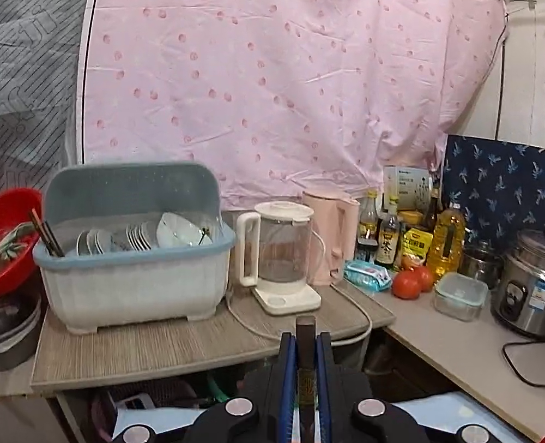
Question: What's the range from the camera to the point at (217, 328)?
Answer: 0.658 m.

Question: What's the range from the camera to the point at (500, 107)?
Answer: 1.055 m.

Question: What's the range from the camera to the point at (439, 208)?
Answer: 1.136 m.

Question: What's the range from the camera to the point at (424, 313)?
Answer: 0.815 m.

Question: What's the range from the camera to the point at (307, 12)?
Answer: 0.837 m.

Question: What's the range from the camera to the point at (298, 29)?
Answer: 0.838 m.

